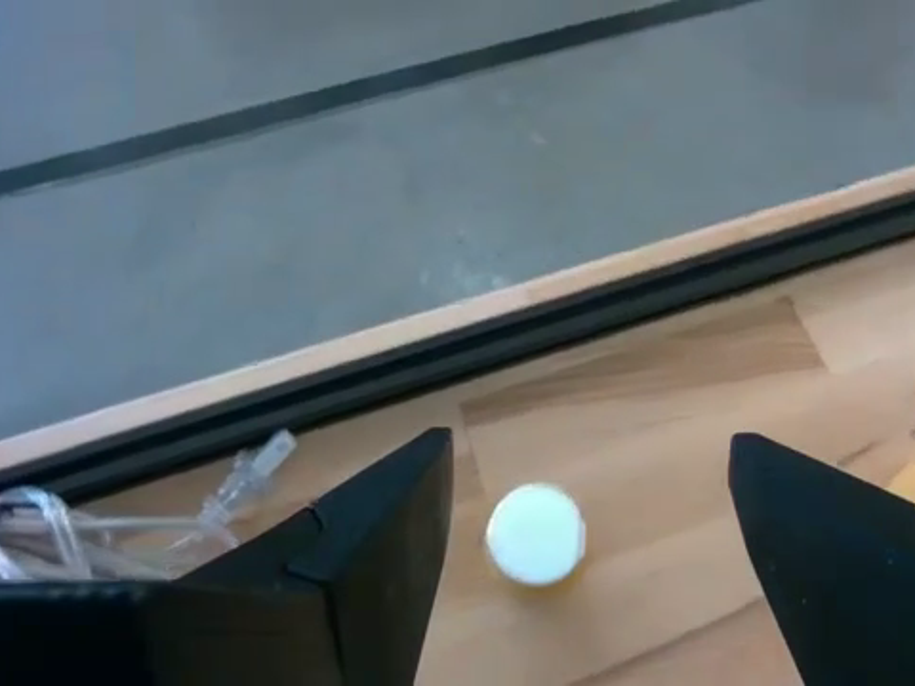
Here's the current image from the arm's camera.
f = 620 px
(1) Please give the horizontal and the vertical move that line up the jaws with the small white-capped bottle at pixel [536, 534]. Tell me briefly.
Solution: It needs 0.010m to the left and 0.050m down.
(2) Approach-axis distance from fingertips to the small white-capped bottle at pixel [536, 534], please. Tell me briefly.
Solution: Roughly 0.045m.
(3) In this image, is the black frame rail at pixel [551, 324] less than 0.08m from the tips of the fingers?
Solution: No.
